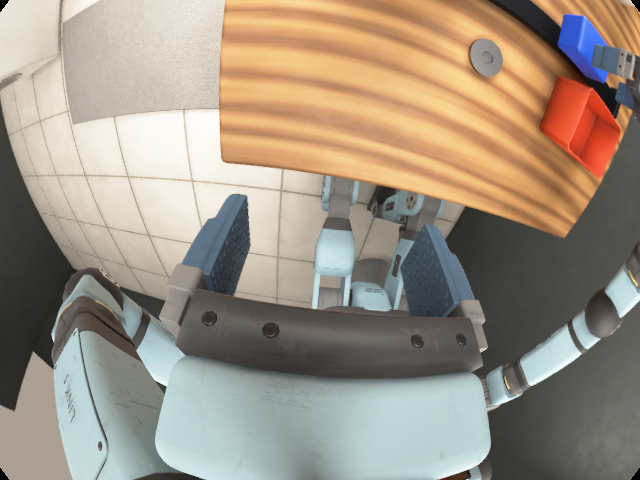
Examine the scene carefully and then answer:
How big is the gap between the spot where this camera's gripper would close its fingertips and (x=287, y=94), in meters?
0.28

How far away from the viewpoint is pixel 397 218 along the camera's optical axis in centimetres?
102.3

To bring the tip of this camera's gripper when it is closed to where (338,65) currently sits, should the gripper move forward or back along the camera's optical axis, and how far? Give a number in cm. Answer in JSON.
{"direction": "forward", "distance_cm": 14.1}

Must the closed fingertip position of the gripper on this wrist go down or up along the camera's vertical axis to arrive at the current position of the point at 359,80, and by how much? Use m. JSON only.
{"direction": "up", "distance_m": 0.228}

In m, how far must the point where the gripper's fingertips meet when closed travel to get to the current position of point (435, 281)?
0.06

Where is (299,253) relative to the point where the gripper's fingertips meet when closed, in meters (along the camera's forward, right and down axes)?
(1.627, -0.160, 0.104)

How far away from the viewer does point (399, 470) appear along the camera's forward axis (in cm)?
3.5

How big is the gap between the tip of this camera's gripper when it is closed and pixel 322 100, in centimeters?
27.3

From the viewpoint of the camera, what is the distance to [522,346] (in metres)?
0.72

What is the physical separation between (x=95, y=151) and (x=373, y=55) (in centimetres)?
202.6

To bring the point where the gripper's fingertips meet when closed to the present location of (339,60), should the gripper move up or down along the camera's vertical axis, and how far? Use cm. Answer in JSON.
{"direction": "up", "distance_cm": 25.0}

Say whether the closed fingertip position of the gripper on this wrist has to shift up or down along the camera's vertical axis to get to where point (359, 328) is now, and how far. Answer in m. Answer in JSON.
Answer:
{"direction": "down", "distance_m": 0.028}

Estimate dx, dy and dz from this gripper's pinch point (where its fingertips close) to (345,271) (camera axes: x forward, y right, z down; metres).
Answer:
(0.663, 0.079, 0.110)

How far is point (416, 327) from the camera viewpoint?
6.6 centimetres

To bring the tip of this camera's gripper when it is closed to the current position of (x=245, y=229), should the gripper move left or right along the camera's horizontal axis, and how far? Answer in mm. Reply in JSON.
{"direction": "left", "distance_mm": 47}

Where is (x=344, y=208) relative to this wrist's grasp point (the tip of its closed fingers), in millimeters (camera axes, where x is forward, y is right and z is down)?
(675, 77, -105)

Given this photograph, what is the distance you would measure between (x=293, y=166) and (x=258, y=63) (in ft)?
0.60

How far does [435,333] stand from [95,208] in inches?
103.26

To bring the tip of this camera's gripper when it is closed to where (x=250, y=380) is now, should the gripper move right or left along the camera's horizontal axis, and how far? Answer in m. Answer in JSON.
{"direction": "left", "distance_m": 0.024}

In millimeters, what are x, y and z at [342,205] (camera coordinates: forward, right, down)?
(805, 77, -119)
